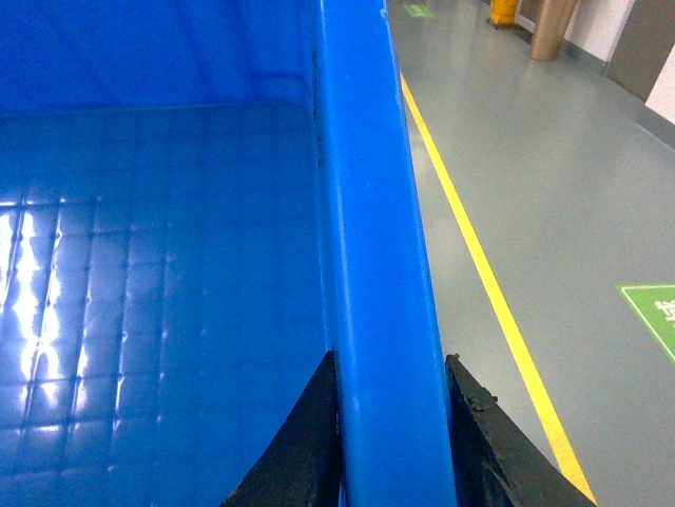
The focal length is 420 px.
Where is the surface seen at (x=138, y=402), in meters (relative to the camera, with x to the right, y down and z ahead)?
(-0.104, 0.070, 0.212)

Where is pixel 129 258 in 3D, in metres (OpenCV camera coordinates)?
(-0.123, -0.003, 0.240)

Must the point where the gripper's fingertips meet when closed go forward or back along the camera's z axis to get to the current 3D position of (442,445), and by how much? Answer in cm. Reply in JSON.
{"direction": "back", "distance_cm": 3.1}

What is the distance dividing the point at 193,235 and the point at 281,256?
53mm

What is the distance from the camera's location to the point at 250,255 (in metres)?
0.240

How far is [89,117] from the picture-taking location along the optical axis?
0.893 feet

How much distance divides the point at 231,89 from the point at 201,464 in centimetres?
21.0

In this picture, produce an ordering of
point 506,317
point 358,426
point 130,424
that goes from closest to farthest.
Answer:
point 358,426
point 130,424
point 506,317

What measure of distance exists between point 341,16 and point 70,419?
22.4 cm

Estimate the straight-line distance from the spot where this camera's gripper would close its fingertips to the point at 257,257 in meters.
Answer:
0.152

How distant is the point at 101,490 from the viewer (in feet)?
0.647

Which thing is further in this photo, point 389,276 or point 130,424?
point 130,424

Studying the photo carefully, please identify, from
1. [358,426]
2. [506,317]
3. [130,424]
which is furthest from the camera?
[506,317]

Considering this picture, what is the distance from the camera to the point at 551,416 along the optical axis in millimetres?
1176

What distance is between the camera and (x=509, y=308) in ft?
4.760

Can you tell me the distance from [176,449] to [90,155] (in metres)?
0.184

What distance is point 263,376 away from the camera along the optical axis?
8.53 inches

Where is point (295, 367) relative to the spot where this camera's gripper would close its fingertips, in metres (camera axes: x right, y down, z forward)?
(-0.035, 0.031, 0.118)

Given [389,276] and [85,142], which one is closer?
[389,276]

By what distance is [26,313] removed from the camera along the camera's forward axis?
9.12 inches

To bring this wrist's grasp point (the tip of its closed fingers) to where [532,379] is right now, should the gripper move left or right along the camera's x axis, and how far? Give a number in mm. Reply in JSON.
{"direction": "right", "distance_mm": 542}

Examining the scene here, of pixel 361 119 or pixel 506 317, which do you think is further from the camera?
pixel 506 317

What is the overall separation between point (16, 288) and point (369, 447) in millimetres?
255

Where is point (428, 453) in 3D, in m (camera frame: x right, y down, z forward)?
(0.013, 0.030, 0.068)

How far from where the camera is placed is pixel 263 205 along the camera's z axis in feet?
0.821

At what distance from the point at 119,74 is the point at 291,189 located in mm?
119

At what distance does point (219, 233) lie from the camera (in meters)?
0.244
